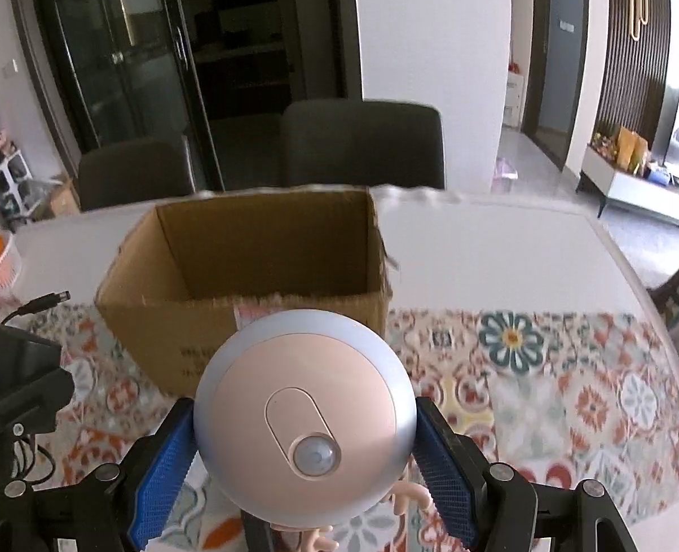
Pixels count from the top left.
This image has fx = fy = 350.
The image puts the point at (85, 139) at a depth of 1425mm.
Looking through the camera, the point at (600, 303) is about 416mm away.
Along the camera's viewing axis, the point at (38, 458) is 258mm out.
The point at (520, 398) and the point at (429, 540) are 178mm apart.
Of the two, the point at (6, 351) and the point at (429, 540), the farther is the point at (429, 540).
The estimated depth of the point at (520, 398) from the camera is 325mm.
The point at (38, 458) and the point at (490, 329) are 585mm apart.
